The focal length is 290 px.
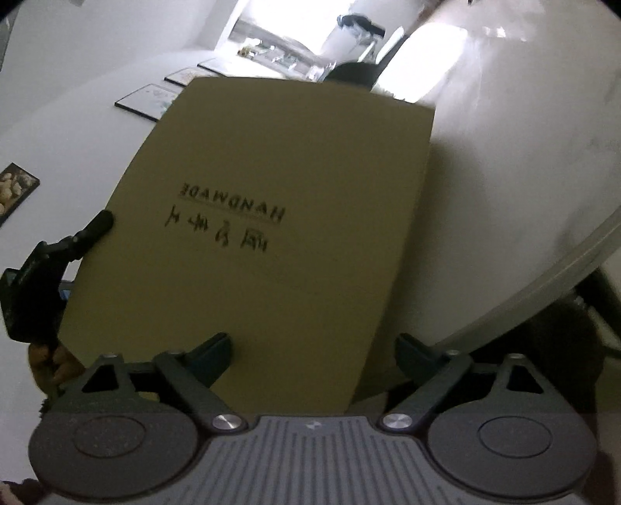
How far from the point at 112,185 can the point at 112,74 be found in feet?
4.966

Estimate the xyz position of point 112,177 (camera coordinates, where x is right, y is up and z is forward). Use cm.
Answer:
(-108.3, 49.1, 124.4)

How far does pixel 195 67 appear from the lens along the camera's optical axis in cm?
228.5

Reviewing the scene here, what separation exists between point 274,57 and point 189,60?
1.467m

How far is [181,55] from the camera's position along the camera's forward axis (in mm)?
2331

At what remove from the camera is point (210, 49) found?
8.997ft

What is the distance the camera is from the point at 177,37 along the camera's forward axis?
224.6 centimetres

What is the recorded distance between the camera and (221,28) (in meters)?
2.573

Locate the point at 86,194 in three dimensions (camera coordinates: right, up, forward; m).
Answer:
(-1.149, 0.372, 1.113)

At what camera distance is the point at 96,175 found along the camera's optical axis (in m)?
1.189

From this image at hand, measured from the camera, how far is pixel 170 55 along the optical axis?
7.348 feet

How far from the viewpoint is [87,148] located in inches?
48.36

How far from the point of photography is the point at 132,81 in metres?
1.725

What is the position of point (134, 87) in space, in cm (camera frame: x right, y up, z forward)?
(-145.9, 148.0, 169.9)
